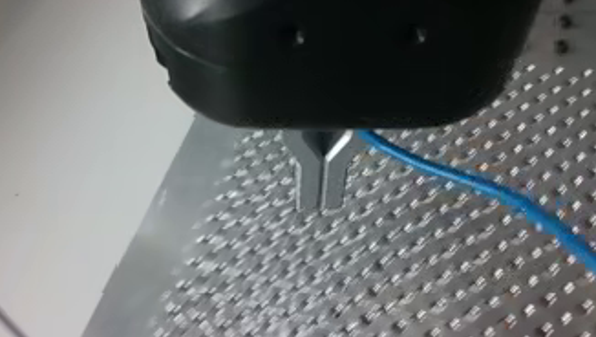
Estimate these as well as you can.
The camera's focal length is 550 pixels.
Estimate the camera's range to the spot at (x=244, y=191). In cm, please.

About 43 centimeters.

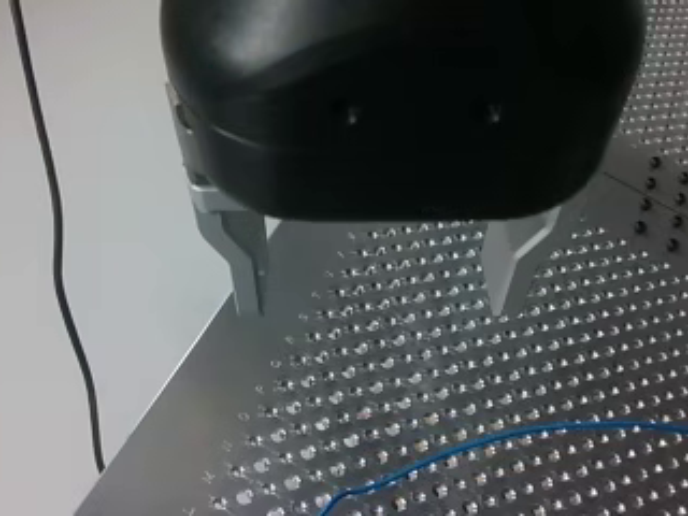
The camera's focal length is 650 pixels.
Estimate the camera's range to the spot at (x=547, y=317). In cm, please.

About 48 centimeters.

